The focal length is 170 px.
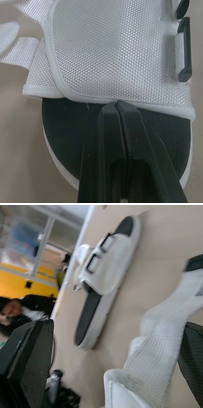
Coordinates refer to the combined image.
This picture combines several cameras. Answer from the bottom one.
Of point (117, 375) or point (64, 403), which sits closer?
point (117, 375)

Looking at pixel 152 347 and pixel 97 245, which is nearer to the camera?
pixel 152 347

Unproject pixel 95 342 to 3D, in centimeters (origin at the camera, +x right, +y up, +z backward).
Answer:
(-1.2, -6.7, -31.0)

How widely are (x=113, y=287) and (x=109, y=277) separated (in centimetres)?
2.0

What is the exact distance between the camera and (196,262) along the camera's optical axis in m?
0.156

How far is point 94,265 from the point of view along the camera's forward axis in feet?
0.916

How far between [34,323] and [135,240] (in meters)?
0.261

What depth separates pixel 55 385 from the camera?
209 mm

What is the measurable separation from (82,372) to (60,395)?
0.337 feet

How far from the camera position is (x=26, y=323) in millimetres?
80

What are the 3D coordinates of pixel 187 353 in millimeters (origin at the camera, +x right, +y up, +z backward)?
(40, -22, -79)

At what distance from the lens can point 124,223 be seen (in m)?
0.318

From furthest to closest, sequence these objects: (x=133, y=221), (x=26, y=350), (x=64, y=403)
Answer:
(x=133, y=221) → (x=64, y=403) → (x=26, y=350)

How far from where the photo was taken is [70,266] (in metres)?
0.828

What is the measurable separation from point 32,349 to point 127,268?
25.1 cm

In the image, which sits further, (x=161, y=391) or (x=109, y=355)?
(x=109, y=355)

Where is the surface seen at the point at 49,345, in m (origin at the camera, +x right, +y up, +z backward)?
(-0.028, -0.021, -0.089)

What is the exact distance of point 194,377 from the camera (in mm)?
75

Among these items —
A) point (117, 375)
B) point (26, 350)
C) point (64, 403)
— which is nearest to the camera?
point (26, 350)

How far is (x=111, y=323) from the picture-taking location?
0.930 ft

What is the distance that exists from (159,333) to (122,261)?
0.223m

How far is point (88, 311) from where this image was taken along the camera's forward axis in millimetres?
325

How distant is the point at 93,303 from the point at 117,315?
0.204 feet
